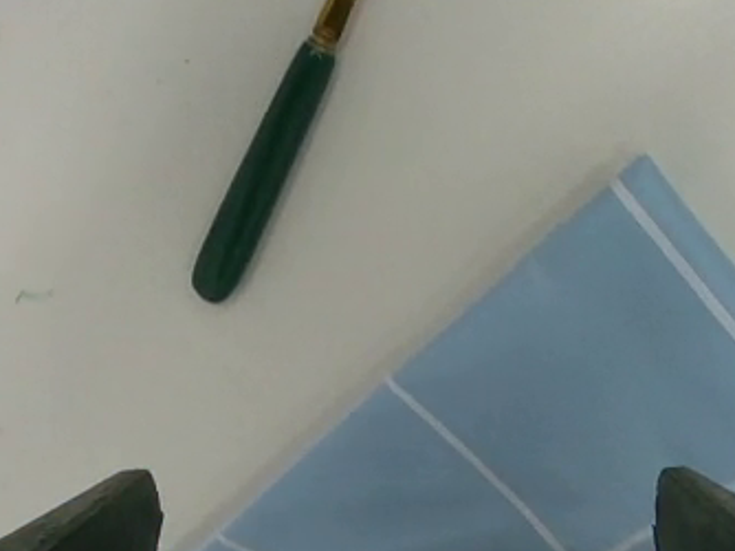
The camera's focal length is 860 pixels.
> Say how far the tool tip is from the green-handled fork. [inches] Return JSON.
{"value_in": 4.9}
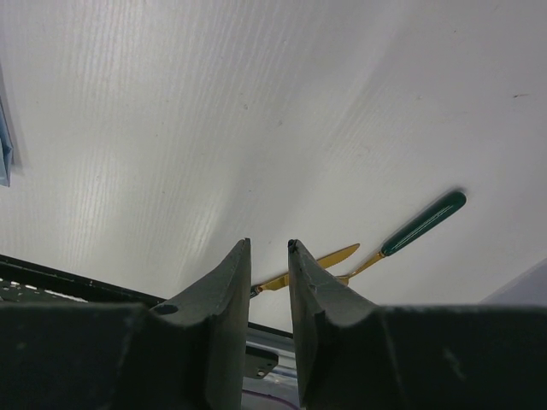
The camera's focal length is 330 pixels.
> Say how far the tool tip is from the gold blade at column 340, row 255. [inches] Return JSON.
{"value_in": 6.9}
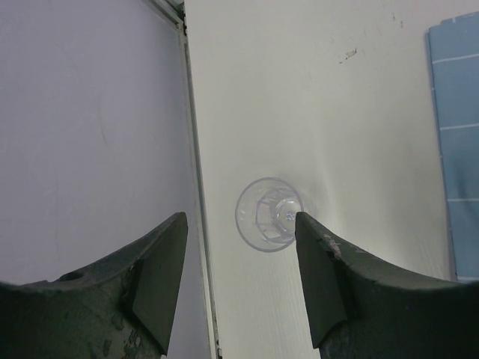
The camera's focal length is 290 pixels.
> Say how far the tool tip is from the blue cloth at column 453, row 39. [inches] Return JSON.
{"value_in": 14.5}
